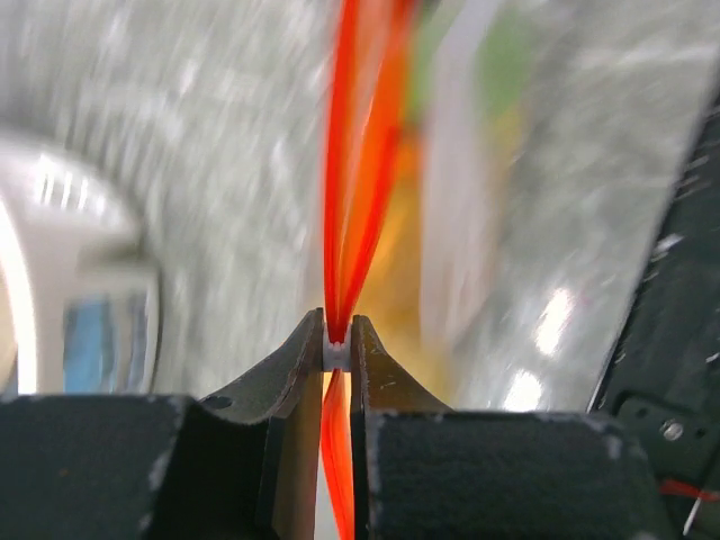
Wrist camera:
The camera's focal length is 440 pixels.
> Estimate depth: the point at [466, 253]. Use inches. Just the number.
13.9
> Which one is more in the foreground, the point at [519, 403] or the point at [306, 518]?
point at [306, 518]
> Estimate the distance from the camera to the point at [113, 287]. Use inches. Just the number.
14.1
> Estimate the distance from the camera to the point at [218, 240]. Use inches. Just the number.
16.1
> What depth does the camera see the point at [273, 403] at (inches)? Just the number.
3.0
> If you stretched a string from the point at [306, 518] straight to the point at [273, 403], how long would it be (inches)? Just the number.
1.2
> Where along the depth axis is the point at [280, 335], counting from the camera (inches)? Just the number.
15.8
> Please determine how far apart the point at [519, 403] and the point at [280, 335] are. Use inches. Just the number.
8.3
